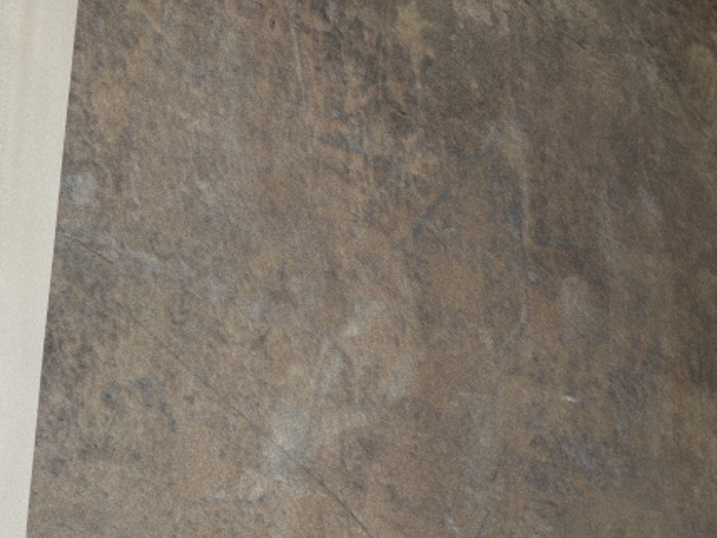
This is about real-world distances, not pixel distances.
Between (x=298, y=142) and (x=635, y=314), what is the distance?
188cm

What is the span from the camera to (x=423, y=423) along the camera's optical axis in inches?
216

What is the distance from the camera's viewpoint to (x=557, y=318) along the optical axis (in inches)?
249

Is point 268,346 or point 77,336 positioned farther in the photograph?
point 268,346

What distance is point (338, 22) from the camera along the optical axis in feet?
20.4

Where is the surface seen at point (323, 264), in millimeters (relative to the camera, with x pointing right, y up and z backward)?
(-131, 11, -5533)

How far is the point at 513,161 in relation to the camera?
21.7ft

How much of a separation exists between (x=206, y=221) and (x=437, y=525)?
1.37 metres

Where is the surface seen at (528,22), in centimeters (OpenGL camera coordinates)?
(78, 111, -716)

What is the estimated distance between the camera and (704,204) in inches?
295

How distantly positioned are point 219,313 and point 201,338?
143mm

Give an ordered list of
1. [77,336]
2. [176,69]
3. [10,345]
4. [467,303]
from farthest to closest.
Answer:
[467,303], [176,69], [77,336], [10,345]

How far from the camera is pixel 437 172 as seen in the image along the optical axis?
20.4 ft

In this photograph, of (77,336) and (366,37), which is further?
(366,37)

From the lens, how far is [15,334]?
433cm

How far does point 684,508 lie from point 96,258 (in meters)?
2.89

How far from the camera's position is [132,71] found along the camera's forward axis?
5351mm

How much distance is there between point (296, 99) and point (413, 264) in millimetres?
775

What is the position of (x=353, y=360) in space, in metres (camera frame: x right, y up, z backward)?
(-0.02, -0.33, -5.41)

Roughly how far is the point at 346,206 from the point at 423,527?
1.30 metres

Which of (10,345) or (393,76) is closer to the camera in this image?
(10,345)

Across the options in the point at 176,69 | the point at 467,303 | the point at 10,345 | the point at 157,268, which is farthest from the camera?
the point at 467,303

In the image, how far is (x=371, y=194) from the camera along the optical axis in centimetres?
589
